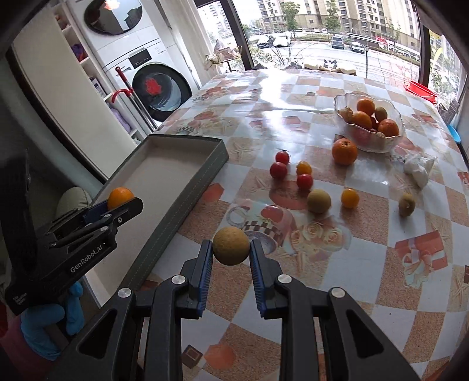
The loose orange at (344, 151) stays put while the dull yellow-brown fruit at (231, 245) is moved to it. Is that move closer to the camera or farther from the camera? farther
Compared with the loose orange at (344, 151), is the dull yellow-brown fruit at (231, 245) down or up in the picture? down
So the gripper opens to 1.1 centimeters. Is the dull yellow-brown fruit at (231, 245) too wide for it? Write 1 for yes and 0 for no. 1
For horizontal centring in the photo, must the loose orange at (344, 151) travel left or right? left
